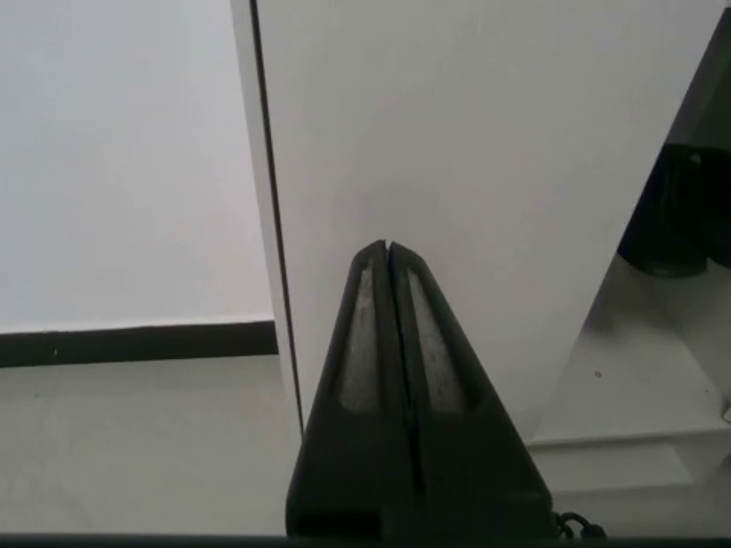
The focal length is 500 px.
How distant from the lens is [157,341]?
632 millimetres

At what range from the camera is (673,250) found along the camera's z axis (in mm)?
370

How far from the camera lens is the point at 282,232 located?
0.848 ft

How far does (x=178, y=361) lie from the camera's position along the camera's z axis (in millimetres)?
652

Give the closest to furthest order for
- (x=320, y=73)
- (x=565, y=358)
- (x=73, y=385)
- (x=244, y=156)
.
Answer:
(x=320, y=73) < (x=565, y=358) < (x=244, y=156) < (x=73, y=385)

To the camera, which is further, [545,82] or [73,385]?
[73,385]

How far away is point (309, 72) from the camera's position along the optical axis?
0.688 ft

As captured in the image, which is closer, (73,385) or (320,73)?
(320,73)

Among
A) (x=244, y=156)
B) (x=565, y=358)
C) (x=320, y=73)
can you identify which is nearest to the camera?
(x=320, y=73)

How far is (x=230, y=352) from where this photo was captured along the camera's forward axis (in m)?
0.652

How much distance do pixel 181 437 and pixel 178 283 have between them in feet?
0.587

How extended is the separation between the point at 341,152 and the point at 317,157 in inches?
0.46

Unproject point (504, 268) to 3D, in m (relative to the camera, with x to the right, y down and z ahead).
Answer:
(0.082, -0.003, 0.303)

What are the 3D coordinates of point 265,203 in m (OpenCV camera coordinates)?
(-0.049, -0.034, 0.244)

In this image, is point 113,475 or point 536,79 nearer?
point 536,79

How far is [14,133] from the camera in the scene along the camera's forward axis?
1.491 feet

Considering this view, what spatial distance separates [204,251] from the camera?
22.07 inches

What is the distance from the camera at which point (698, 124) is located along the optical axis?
51.3 centimetres

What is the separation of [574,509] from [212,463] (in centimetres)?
39.4

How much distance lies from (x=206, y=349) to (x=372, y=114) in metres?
0.498

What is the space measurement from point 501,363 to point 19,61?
0.465 m

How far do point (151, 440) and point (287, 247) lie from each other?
42.3cm

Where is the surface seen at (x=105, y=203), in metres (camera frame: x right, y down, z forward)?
(-0.268, -0.073, 0.510)
